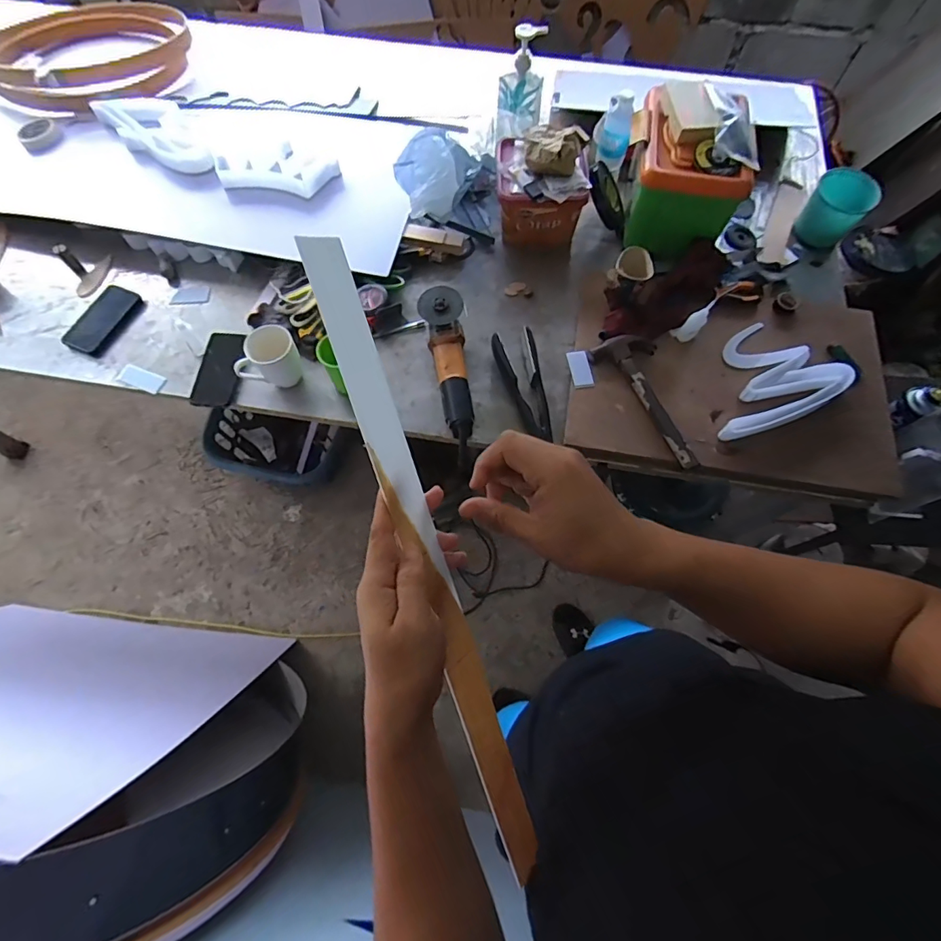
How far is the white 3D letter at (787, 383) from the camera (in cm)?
91.3
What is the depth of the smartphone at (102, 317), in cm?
100.5
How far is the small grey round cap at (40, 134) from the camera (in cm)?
114.4
